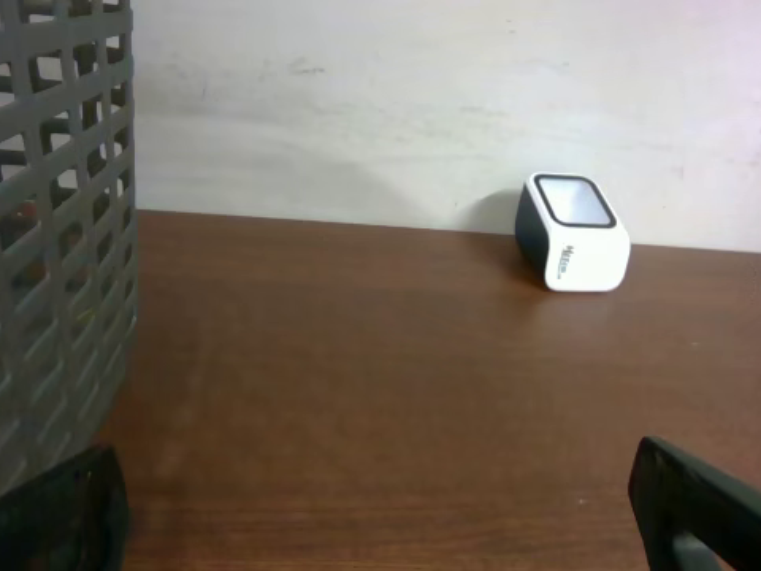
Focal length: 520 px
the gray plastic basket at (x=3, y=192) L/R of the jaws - left
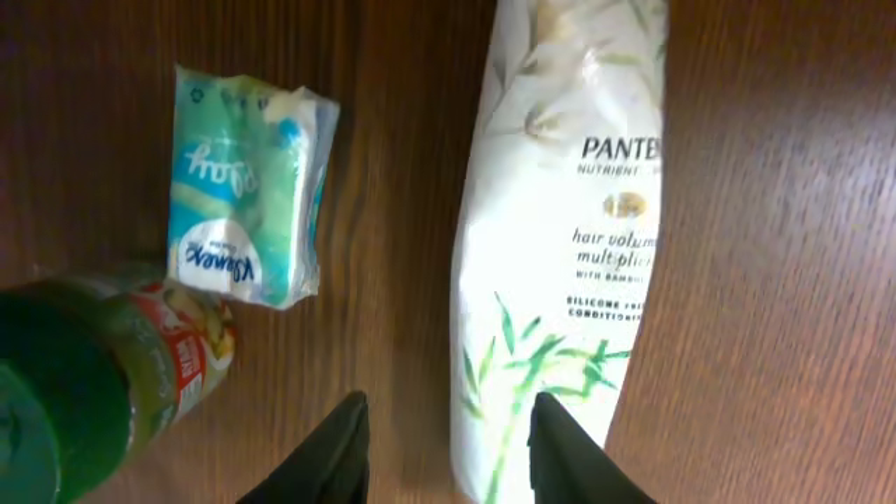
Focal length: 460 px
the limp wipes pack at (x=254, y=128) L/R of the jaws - left
